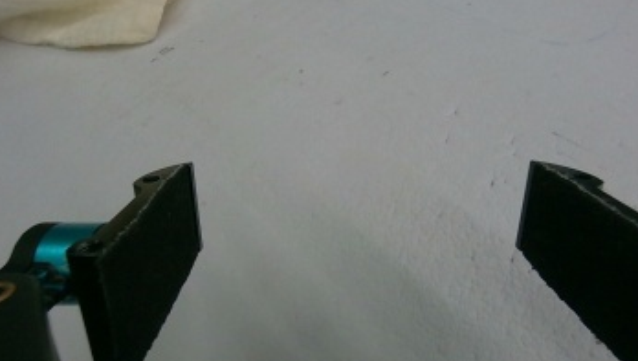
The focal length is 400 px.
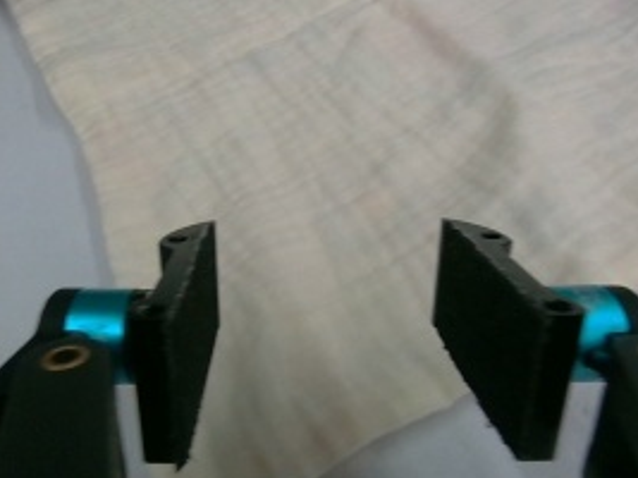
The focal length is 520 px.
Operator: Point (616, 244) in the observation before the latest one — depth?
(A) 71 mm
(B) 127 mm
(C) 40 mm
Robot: (A) 71 mm
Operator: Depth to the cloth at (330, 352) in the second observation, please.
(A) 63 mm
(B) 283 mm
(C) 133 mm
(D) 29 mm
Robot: (C) 133 mm
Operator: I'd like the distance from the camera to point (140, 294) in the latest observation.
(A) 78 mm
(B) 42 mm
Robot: (A) 78 mm
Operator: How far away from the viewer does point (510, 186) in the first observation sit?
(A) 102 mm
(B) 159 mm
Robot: (B) 159 mm
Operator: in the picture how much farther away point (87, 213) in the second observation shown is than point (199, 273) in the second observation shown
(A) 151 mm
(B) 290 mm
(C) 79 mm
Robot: (C) 79 mm
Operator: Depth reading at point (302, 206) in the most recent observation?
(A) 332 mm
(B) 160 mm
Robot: (B) 160 mm
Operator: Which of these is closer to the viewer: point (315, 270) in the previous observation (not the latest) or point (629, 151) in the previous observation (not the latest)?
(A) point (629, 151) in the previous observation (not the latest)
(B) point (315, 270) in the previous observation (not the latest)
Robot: (B) point (315, 270) in the previous observation (not the latest)
